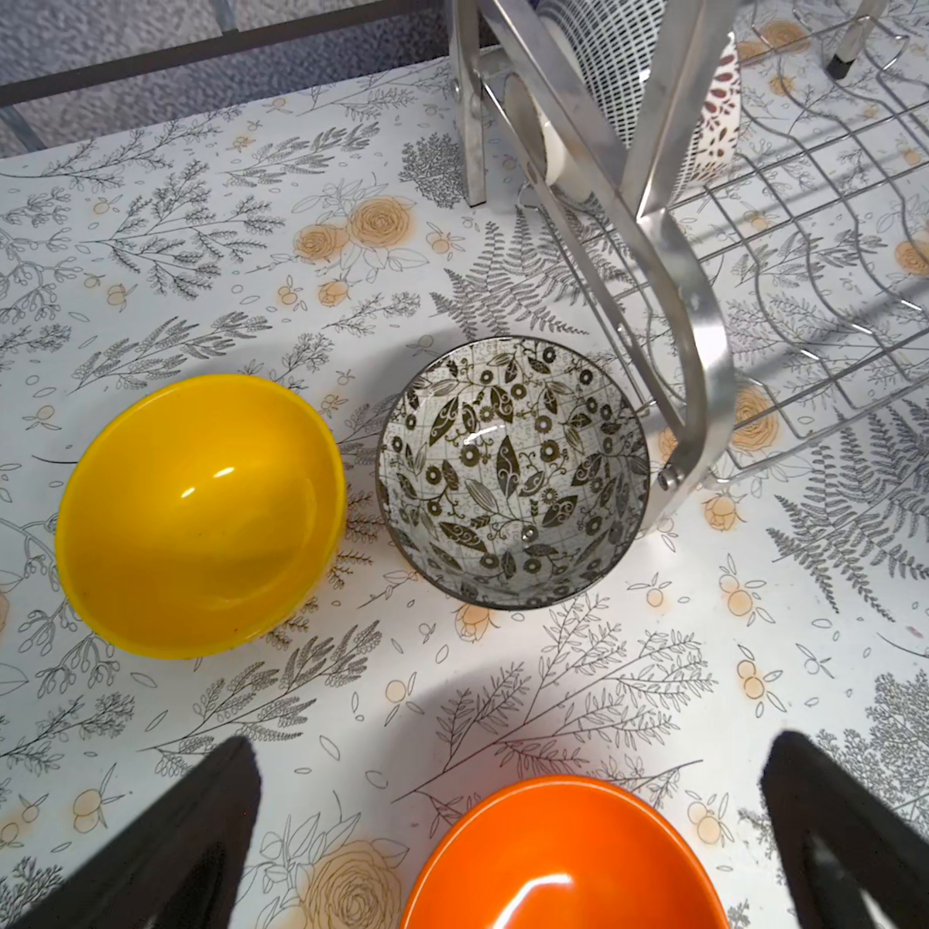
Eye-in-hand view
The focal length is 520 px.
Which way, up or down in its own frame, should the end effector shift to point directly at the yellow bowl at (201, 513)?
down
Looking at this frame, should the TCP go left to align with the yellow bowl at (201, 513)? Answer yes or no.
yes
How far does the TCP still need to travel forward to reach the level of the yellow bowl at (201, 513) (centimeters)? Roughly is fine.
15 cm
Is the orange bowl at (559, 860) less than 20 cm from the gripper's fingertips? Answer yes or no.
yes
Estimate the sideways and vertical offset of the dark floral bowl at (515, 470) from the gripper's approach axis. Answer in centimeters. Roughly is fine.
right: 1 cm / down: 4 cm
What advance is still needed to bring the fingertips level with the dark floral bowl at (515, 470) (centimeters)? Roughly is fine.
18 cm
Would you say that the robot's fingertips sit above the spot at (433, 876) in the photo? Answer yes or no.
yes
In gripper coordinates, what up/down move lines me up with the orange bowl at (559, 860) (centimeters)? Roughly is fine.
down: 14 cm
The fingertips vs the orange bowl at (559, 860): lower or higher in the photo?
higher
